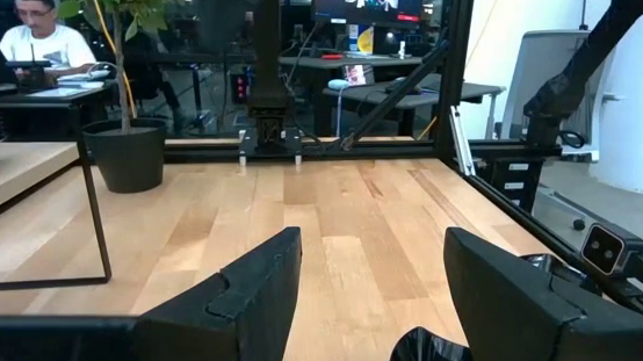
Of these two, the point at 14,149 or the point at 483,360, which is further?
the point at 14,149

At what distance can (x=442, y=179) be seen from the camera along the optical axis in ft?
2.260

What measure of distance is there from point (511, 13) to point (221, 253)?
2.892m

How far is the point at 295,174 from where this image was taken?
704mm

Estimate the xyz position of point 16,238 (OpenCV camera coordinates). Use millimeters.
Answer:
(-373, 71, 476)

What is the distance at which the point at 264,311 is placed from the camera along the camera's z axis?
0.071 metres

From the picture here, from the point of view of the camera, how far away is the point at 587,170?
275.5 cm

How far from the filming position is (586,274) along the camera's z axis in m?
0.403

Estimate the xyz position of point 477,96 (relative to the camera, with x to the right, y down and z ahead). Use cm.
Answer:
(68.6, -36.7, 160.9)

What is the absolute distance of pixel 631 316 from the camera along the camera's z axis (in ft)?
0.190

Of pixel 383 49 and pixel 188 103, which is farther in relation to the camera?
pixel 188 103

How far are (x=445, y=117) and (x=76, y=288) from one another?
66.7 centimetres

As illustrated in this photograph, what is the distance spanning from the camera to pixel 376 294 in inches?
14.87

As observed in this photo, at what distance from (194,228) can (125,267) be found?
10.3 centimetres

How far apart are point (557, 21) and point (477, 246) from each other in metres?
3.311

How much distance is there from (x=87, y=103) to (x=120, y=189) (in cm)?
173.9

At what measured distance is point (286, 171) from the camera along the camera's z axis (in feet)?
2.354

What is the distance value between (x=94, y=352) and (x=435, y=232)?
49.9 cm

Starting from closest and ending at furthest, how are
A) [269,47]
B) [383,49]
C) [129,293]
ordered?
[129,293] < [269,47] < [383,49]

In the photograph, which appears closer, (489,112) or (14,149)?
(14,149)

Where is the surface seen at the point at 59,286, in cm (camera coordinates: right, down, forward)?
(-26.2, 10.6, 38.8)

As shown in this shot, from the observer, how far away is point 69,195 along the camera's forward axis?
59.9 centimetres

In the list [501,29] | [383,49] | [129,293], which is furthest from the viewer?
[501,29]
